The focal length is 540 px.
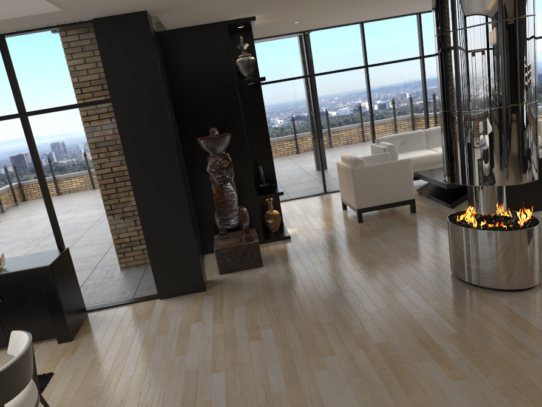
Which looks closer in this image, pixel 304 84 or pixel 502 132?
pixel 502 132

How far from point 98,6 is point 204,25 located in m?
2.09

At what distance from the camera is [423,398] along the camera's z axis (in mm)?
3059

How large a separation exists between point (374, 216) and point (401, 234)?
1073 millimetres

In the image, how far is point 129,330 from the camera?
4860 mm

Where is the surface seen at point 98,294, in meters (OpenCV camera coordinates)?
(-1.81, 0.96, 5.57)

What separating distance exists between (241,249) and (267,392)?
8.86ft

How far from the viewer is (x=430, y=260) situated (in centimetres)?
536

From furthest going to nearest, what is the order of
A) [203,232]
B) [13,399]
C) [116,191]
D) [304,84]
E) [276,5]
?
[304,84] → [203,232] → [276,5] → [116,191] → [13,399]

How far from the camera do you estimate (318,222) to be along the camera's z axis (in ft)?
25.2

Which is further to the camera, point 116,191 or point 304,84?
point 304,84

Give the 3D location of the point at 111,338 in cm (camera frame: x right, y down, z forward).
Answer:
(-143, 121, 475)

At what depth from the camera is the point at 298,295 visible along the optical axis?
502cm

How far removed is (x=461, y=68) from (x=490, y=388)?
2.39 meters

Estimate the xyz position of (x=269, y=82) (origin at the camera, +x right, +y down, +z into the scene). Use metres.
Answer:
(-0.03, -2.00, 9.21)

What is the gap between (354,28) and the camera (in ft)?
30.3

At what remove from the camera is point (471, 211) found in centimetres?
459

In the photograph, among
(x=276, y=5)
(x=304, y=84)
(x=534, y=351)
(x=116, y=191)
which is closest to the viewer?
(x=534, y=351)

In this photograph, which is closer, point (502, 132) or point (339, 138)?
point (502, 132)

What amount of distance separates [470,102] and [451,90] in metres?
0.22

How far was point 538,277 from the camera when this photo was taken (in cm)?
428

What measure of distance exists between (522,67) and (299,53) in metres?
5.66

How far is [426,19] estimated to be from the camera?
9.32 metres
